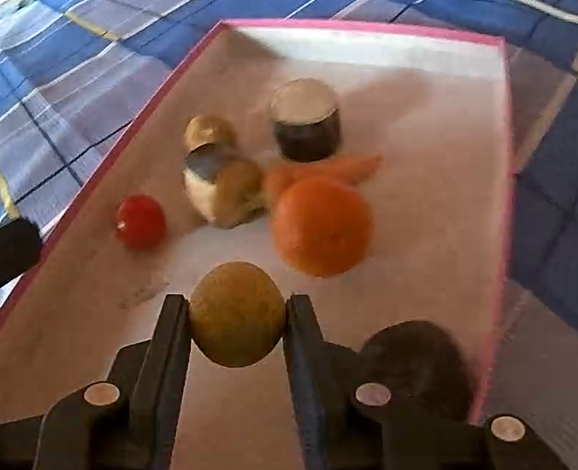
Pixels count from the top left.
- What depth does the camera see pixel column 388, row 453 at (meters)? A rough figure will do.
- 0.07 m
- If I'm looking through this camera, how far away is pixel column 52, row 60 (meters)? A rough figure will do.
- 0.38 m
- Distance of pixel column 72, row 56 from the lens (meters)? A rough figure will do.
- 0.37 m
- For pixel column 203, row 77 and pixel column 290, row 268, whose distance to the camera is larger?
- pixel column 203, row 77
